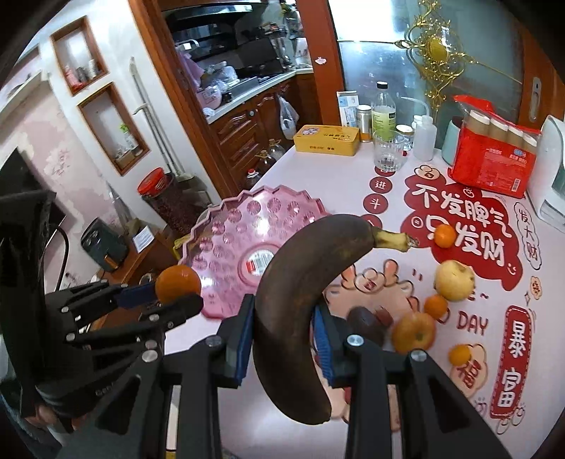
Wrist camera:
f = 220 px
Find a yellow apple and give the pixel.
(454, 280)
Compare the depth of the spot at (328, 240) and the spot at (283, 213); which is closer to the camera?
The spot at (328, 240)
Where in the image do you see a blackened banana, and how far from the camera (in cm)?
(300, 300), 10.0 centimetres
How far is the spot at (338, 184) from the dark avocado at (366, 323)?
33.4 centimetres
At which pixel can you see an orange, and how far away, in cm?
(177, 283), 15.1 centimetres
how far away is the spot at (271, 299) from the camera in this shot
10.2 centimetres
